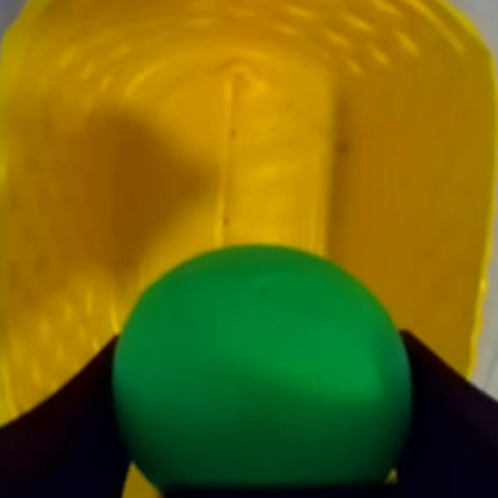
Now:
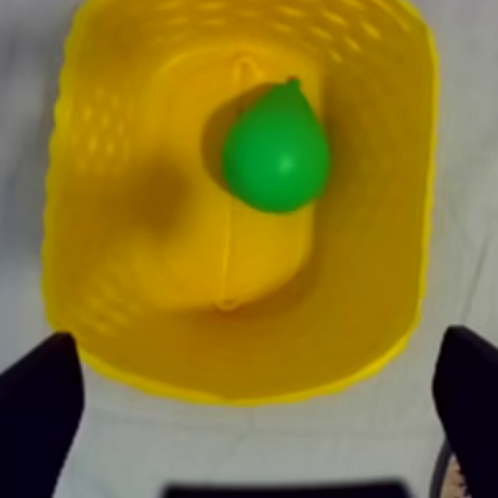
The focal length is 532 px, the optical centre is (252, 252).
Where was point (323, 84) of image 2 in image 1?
[336, 98]
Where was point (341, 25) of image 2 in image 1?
[366, 32]
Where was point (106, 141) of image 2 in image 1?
[59, 191]
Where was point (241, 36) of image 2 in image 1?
[233, 38]
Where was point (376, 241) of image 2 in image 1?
[404, 312]
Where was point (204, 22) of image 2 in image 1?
[185, 24]
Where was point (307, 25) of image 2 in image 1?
[320, 28]
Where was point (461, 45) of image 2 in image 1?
out of view
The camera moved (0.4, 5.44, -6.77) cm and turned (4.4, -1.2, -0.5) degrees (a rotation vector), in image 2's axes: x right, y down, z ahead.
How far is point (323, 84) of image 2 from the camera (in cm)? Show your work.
In image 1: (336, 98)
Lens distortion: too large to triangulate
Estimated depth ≈ 35.2 cm
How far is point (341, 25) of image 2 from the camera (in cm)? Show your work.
In image 1: (366, 32)
Lens distortion: too large to triangulate
Estimated depth ≈ 29.3 cm
